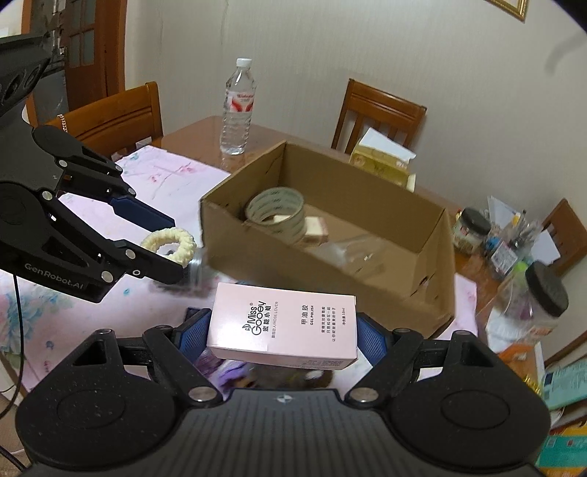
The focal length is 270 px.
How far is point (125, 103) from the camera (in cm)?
53.2
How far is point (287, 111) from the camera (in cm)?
131.0
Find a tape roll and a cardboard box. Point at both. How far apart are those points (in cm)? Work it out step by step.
Tape roll: pixel (276, 201), depth ≈ 41.4 cm
Cardboard box: pixel (261, 325), depth ≈ 11.9 cm
Gap in the image plane ≈ 11.0 cm
Depth gap = 41.4 − 11.9 = 29.5 cm
Total distance = √(gap in the image plane² + depth gap²) = √(11.0² + 29.5²) = 31.5 cm
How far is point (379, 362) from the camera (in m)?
0.072
